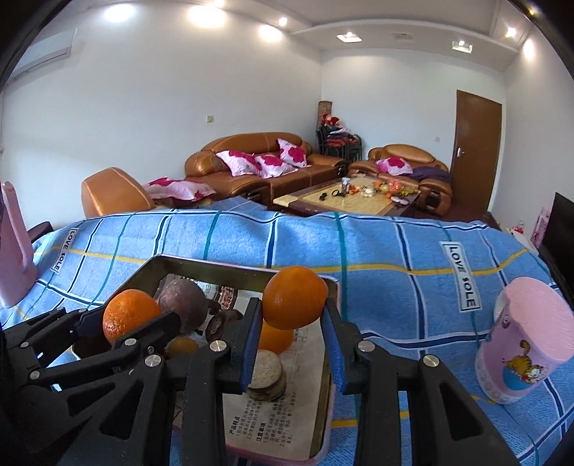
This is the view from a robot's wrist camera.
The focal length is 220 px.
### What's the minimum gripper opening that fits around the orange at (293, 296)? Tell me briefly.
Around 3.4cm across.

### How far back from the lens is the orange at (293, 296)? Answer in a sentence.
The camera is 10.8cm from the orange at (293, 296).

